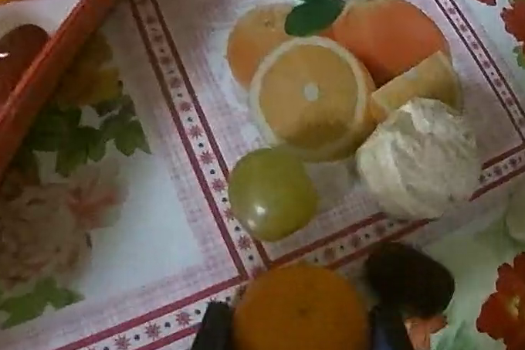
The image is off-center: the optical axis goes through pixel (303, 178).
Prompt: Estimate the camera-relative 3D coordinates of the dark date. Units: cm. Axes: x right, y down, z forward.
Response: -8.1, -3.7, 10.9

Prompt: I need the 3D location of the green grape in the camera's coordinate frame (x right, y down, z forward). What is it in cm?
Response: -0.7, 0.0, 12.3

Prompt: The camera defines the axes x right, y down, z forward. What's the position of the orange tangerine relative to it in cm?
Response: 0.1, 3.2, 10.2

